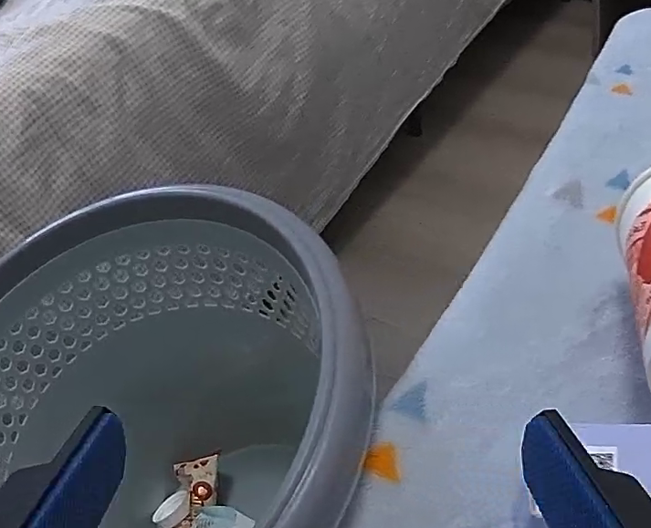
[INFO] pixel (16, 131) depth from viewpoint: 17.4 inches
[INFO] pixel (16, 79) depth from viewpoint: 17.4 inches
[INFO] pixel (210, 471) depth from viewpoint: 16.6 inches
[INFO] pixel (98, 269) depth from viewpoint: 13.2 inches
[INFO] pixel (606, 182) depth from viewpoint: 10.8 inches
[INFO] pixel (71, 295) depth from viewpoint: 13.3 inches
